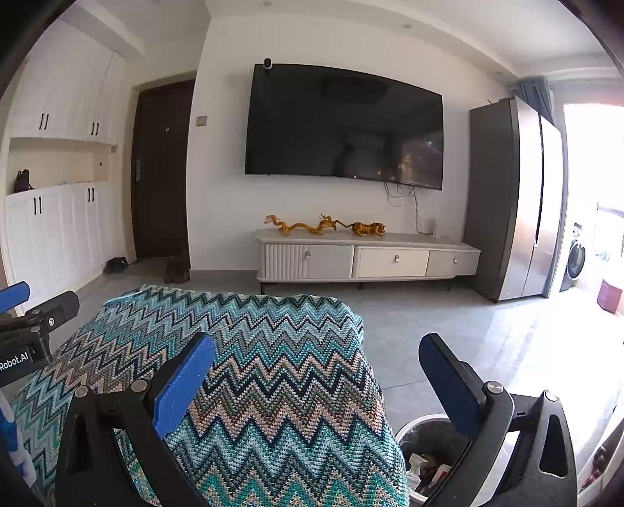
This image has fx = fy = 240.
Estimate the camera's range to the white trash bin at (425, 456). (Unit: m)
It's about 0.43 m away.

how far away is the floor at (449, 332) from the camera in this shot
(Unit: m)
Looks like 1.25 m.

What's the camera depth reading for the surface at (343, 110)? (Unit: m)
Roughly 1.49 m.

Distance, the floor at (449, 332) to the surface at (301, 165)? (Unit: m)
Roughly 1.46 m.

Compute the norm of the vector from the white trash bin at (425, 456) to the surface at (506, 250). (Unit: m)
Around 1.71 m.

